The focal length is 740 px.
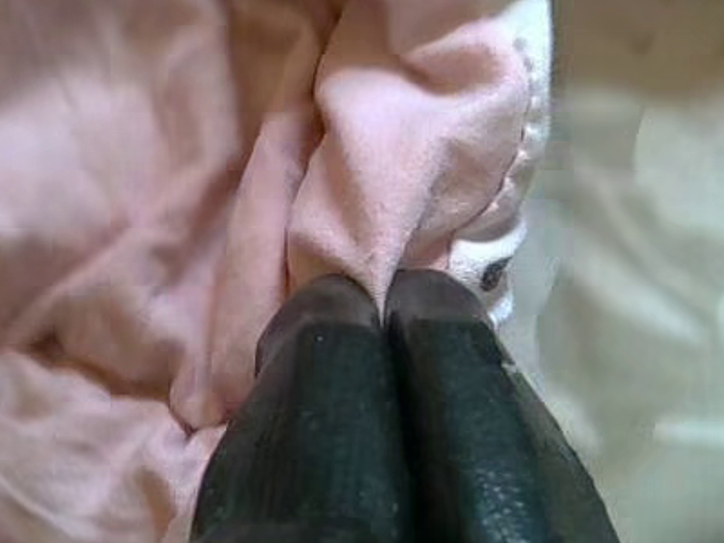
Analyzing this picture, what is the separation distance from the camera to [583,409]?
13.5 centimetres

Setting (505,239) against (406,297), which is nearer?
(406,297)

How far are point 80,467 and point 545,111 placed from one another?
3.78 inches

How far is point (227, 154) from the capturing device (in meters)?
0.119

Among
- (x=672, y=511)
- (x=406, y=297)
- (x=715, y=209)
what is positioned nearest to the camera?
(x=406, y=297)

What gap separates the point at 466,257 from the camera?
11.6cm

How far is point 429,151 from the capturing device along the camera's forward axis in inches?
4.17

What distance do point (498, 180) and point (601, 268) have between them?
1.52 inches

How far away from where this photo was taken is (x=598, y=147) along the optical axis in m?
0.154

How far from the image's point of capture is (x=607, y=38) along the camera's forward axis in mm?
166

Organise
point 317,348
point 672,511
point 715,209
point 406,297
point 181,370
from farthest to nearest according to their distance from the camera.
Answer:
point 715,209 → point 672,511 → point 181,370 → point 406,297 → point 317,348

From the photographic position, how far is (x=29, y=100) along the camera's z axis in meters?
0.105

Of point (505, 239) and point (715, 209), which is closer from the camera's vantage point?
point (505, 239)

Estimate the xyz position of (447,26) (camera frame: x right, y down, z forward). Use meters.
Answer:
(0.014, -0.041, 0.119)

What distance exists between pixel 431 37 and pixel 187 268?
5.5 centimetres

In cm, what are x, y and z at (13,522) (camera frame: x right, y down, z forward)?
(-4.9, 3.5, 10.0)

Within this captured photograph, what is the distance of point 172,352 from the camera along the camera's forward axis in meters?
0.111

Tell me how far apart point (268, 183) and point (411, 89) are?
27 millimetres

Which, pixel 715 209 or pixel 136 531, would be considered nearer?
pixel 136 531

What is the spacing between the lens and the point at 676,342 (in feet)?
0.473

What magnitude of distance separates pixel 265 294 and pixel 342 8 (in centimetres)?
5.3

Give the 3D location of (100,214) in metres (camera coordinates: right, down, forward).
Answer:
(-0.040, -0.009, 0.109)
